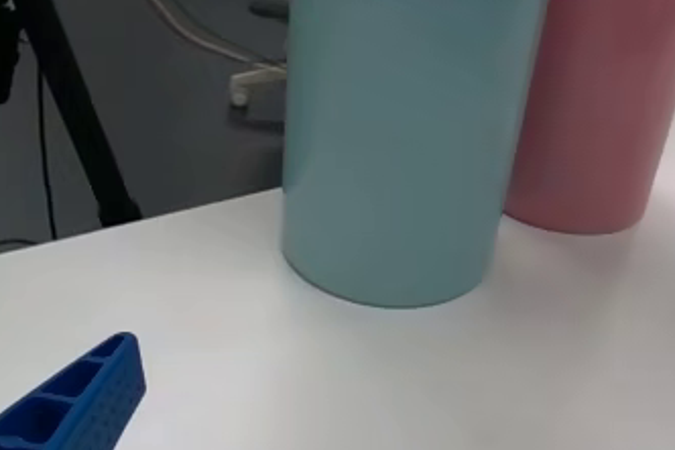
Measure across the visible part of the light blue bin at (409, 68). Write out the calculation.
True size ~ 13.0 cm
Opposite edges: (286, 102), (524, 108)
Apparent size = sqrt((524 - 286)**2 + (108 - 102)**2) = 238 px
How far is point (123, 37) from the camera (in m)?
2.84
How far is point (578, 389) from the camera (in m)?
0.42
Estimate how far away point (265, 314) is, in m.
0.43
